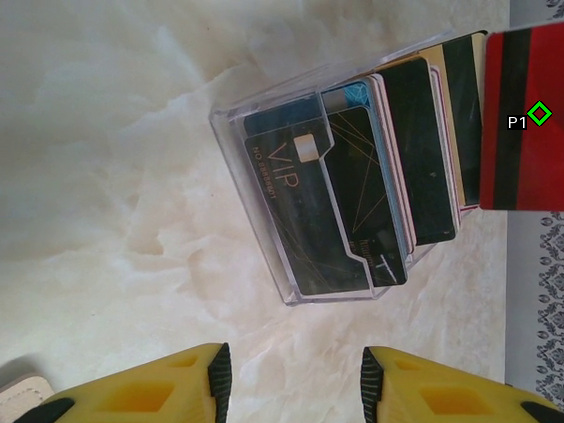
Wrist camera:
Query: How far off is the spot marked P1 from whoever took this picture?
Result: Approximately 0.168 m
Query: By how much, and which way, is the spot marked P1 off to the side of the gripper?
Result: 0.111 m to the right
